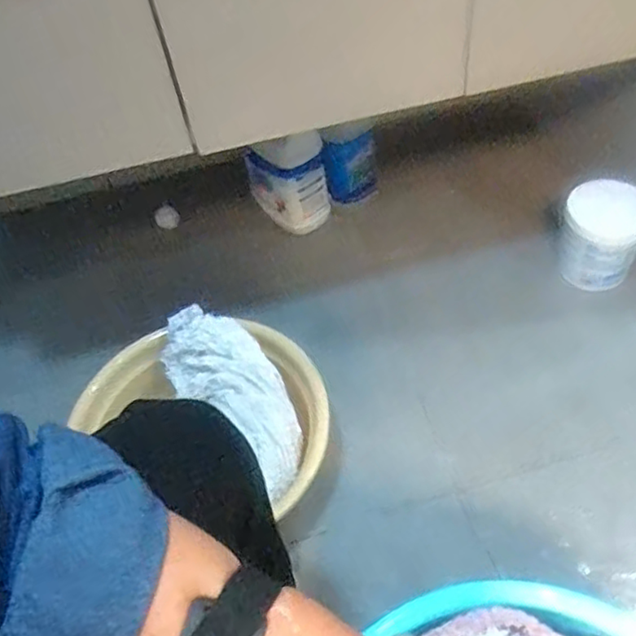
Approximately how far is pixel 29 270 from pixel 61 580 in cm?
92.3

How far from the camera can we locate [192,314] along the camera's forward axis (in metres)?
0.787

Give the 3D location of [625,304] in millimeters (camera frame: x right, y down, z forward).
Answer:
(447, -19, 934)

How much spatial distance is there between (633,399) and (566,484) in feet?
0.559

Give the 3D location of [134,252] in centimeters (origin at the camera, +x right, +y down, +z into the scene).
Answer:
(-31.4, -11.2, 112.9)

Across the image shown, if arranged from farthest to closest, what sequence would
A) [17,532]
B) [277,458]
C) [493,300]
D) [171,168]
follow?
[171,168] > [493,300] > [277,458] > [17,532]

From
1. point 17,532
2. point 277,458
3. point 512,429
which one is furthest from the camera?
point 512,429

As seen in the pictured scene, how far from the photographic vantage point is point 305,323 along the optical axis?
3.098 feet

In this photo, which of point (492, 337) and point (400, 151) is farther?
point (400, 151)

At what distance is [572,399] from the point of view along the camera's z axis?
864 millimetres

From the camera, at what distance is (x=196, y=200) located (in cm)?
109.8

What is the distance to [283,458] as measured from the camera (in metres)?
0.726

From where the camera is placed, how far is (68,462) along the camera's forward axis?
0.998ft

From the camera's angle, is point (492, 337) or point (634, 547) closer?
point (634, 547)

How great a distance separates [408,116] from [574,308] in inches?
14.76

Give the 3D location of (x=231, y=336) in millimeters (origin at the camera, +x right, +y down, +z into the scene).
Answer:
(-104, 22, 796)

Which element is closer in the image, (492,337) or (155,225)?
(492,337)

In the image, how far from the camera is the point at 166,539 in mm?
312

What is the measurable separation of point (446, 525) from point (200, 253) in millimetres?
620

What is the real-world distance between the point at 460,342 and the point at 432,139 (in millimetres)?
326

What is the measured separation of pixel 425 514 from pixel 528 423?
18.2 cm

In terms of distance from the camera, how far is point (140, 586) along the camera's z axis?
0.957 ft

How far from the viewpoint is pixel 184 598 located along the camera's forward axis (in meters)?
0.298
